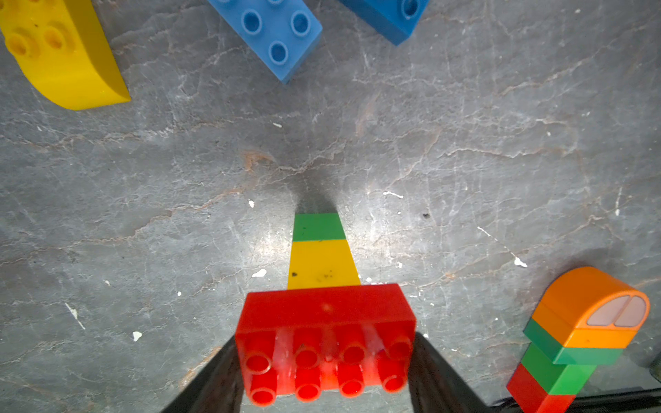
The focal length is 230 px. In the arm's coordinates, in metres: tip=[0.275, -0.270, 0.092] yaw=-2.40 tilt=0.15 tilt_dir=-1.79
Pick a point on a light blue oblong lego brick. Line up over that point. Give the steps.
Light blue oblong lego brick: pixel (269, 32)
Going straight down, the gripper lands at: (328, 340)
Offset right in the picture ≈ -0.020 m
Offset up in the picture ≈ 0.116 m
Picture right, in the arm's axes = (cos(yaw), sin(yaw)) = (cos(-2.40), sin(-2.40)) = (-0.737, -0.675)
Picture up, in the arm's axes = (-sin(yaw), cos(yaw)) = (0.675, -0.737)
Move = offset right × picture right + offset up × picture up = -0.020 × (-0.737, -0.675) + 0.116 × (0.675, -0.737) = (0.093, -0.072) m
Goal = tip + move = (0.275, -0.270) + (0.093, -0.072) = (0.368, -0.342) m
Distance to move = √(0.093² + (-0.072)²) = 0.118 m
Lined up before moving (within 0.02 m)? 0.118 ≥ 0.02, so no
